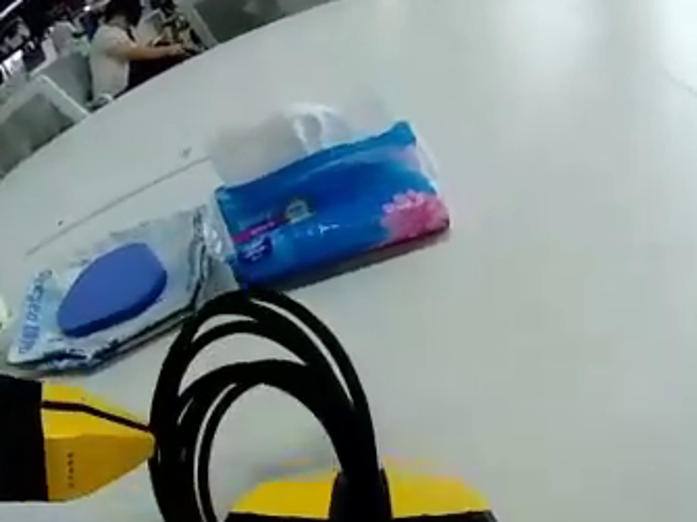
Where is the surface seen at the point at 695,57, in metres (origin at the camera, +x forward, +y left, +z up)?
(0.353, -0.403, 0.243)

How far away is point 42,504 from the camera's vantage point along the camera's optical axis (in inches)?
8.23

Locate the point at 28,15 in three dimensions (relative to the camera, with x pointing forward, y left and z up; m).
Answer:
(2.435, 2.573, 2.010)

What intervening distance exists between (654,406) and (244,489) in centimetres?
19.9

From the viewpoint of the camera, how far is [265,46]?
778mm

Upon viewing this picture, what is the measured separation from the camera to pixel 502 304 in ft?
0.734

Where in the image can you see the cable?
[263,433]

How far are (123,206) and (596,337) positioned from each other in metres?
0.475

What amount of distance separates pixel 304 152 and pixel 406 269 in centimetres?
9.7

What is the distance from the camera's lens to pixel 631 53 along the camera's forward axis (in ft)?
1.264

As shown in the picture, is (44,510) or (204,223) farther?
(204,223)

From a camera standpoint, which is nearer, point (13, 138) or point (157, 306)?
point (157, 306)

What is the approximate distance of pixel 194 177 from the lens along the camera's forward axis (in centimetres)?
43.9

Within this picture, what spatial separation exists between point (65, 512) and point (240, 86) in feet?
1.961

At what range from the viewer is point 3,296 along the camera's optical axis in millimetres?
431

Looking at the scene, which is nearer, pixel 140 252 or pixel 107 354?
pixel 107 354

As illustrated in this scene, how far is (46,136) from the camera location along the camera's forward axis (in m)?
0.967

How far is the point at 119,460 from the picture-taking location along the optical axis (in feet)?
0.435
